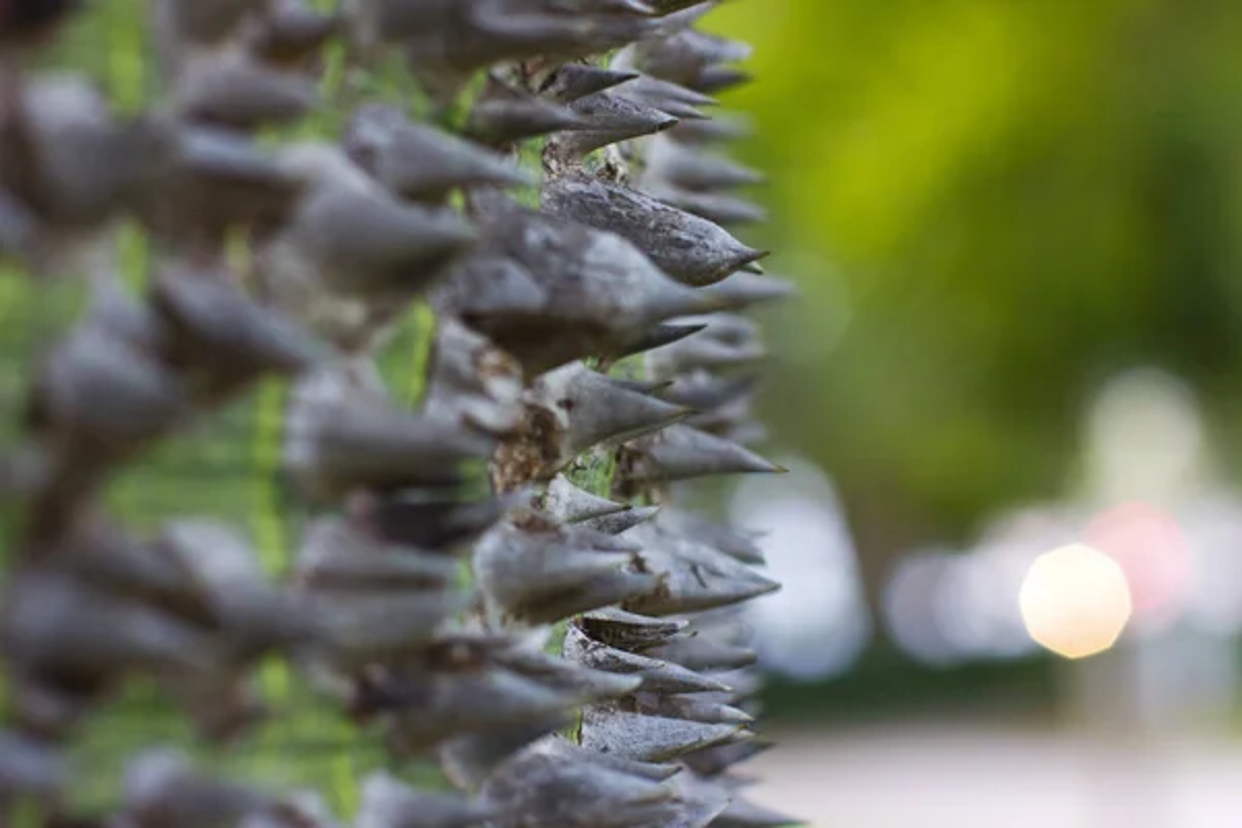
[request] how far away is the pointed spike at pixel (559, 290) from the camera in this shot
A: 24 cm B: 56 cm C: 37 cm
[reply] A
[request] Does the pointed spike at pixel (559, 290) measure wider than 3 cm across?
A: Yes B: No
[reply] B
